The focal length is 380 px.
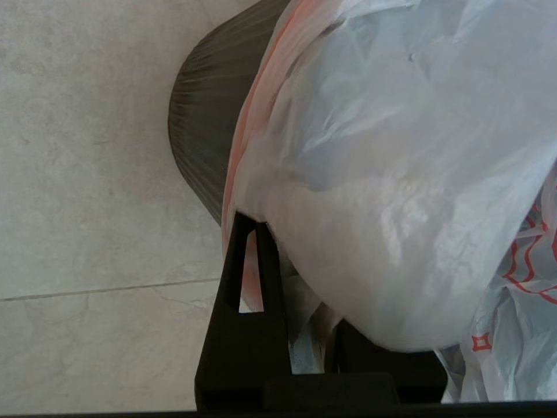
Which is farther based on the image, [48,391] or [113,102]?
[48,391]

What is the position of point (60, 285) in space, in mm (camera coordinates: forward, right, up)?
(330, -198, -70)

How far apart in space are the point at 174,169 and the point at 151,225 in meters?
0.06

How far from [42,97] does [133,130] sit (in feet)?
0.24

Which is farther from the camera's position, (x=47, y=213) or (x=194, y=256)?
(x=194, y=256)

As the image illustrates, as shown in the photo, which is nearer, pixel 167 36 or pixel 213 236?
pixel 167 36

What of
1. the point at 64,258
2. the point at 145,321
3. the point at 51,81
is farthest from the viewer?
the point at 145,321

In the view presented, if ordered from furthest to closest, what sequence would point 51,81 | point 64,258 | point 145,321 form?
point 145,321, point 64,258, point 51,81

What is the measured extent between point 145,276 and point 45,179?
126 millimetres

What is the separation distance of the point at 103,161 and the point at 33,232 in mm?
84

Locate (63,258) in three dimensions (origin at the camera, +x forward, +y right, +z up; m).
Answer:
(0.324, -0.192, -0.044)

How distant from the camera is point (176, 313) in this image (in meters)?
0.39

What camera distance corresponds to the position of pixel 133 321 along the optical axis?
37.1 centimetres

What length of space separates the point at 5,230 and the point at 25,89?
115 millimetres

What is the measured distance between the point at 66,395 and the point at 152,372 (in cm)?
8.4

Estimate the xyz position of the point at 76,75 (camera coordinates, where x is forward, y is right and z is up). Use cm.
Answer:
(29.2, -16.2, 10.6)

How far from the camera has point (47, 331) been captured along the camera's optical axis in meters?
0.34

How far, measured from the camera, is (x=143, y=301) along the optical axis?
0.37m

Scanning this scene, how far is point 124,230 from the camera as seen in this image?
342 millimetres

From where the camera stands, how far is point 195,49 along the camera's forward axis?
12.63 inches

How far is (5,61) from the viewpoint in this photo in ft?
0.88

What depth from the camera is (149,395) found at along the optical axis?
1.324ft

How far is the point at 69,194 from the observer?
31.3cm
